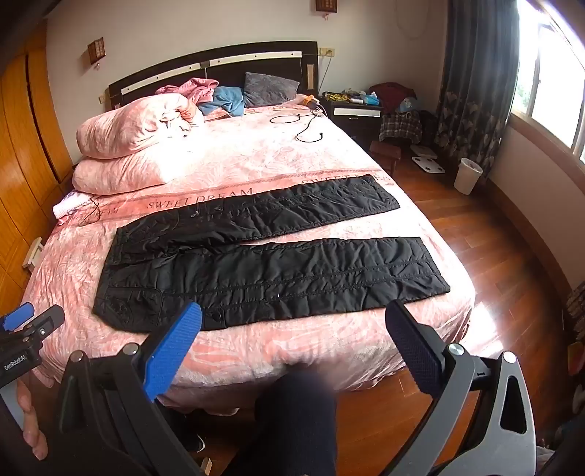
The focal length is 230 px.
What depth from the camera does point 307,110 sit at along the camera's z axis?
4.789ft

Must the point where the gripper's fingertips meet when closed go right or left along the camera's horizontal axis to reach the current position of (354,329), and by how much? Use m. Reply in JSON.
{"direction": "right", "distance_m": 0.122}

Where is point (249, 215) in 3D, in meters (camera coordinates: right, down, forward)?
(-0.127, -0.073, 0.640)

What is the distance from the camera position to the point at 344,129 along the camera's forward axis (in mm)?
1756

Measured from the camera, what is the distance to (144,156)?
2.462 ft

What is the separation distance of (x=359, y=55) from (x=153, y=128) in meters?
1.98

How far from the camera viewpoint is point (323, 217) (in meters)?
0.64

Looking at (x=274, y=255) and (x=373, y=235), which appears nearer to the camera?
(x=274, y=255)

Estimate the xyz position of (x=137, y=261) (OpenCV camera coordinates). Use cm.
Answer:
(-44.3, 6.0, 52.4)

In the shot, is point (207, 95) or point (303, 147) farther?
point (207, 95)

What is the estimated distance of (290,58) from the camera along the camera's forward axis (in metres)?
1.48

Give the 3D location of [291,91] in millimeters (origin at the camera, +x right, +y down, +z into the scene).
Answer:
(-15, -1204, 1529)

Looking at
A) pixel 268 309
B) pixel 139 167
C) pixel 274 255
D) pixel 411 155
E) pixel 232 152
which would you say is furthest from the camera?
pixel 411 155

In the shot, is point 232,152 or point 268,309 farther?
point 232,152

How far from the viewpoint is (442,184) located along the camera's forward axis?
65.52 inches

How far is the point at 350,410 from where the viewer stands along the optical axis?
0.64m

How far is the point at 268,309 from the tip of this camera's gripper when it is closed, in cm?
34.0

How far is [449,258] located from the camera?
1.804 ft

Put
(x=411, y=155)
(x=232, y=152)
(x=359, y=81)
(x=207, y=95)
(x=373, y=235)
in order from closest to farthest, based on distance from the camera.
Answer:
1. (x=373, y=235)
2. (x=232, y=152)
3. (x=207, y=95)
4. (x=359, y=81)
5. (x=411, y=155)

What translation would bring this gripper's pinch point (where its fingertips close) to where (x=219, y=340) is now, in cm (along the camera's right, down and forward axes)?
(-15.1, 16.5, 27.5)

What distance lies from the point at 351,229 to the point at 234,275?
340 millimetres

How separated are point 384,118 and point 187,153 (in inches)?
69.20

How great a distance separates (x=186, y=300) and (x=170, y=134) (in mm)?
801

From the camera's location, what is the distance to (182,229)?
0.59 meters

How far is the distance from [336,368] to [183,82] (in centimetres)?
218.7

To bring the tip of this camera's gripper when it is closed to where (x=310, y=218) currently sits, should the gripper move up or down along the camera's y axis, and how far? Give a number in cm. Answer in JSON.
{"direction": "up", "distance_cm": 9.8}

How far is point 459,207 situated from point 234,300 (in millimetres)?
1837
